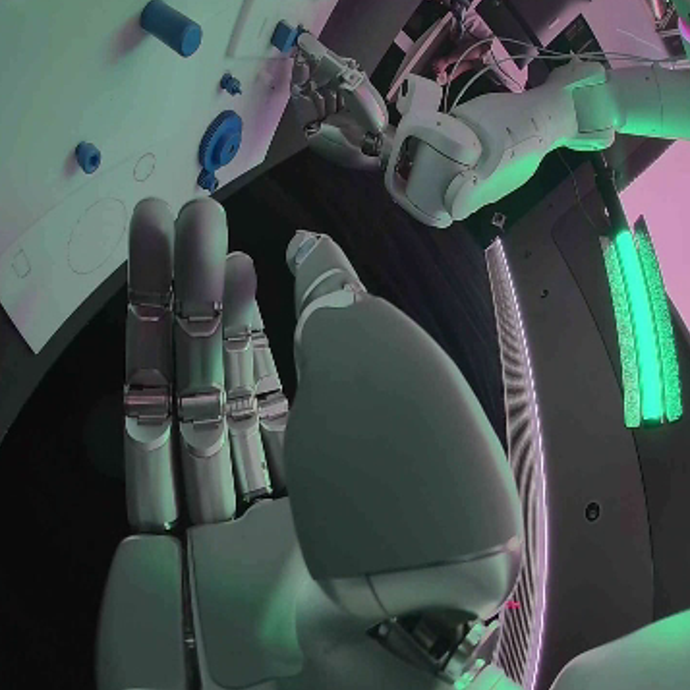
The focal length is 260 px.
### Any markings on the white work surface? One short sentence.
Yes, it has outlined shapes drawn on it, including circles.

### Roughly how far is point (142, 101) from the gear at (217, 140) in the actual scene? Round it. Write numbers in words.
Five inches.

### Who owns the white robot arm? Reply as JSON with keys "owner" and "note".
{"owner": null, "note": "can't tell from the photo"}

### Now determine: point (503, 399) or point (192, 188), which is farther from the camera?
Point (503, 399).

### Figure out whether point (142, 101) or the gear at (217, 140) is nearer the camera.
Point (142, 101).

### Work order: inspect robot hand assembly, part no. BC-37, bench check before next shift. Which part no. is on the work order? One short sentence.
The part number on the work order is BC-37.

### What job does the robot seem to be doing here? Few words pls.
Handling small parts on a table

